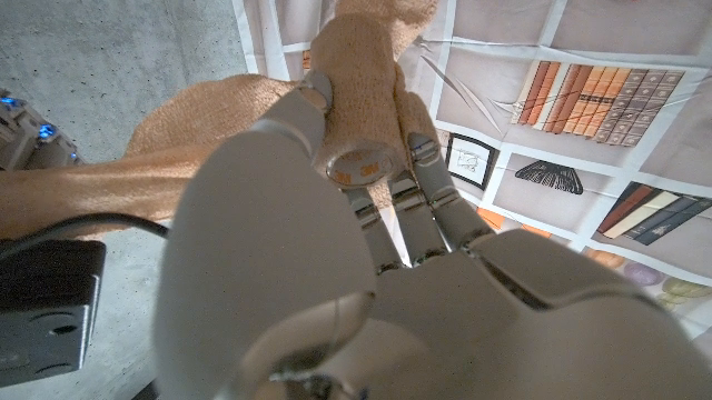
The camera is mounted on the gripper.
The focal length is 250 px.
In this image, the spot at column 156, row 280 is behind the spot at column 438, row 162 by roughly 88.4 centimetres.
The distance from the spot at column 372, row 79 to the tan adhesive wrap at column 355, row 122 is 2.6 centimetres.
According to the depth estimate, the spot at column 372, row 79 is 12.4 centimetres from the camera.
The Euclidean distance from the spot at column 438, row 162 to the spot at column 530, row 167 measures 50.6 centimetres.
